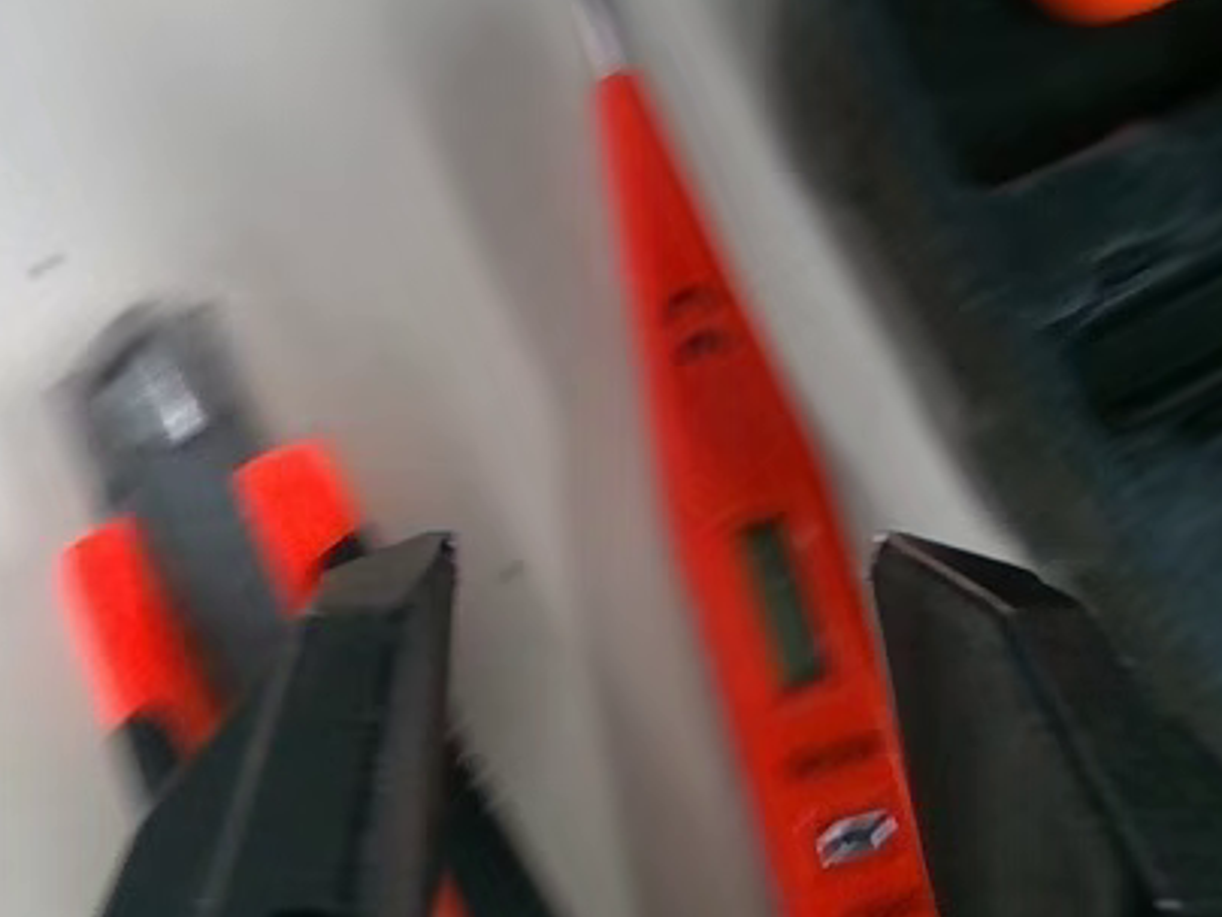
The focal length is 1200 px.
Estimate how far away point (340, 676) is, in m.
0.076
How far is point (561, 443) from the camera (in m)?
0.123
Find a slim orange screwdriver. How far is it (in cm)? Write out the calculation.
Location: (751, 603)
Edge pixels: (665, 519), (825, 472)
Size in the image = √((825 - 665)² + (519 - 472)²) = 167 px
True size ≈ 1.7 cm
Depth = focal length × true size / size in the image = 1200 × 1.7 / 167 = 12.2 cm
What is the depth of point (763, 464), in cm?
12.3
